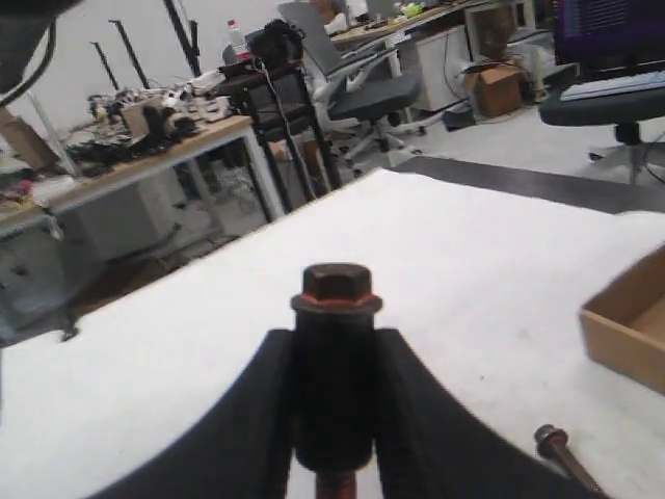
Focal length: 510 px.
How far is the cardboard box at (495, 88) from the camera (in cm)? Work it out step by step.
Real size ≈ 28.5 cm
Endpoints: (490, 69), (503, 113)
Size in pixels = √((503 - 490)² + (113 - 69)²) = 46 px
Depth = focal length × real size / size in pixels = 510 × 28.5 / 46 = 316.0 cm
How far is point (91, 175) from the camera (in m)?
1.703
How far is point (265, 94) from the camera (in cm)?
215.4
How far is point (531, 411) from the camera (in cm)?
33.4
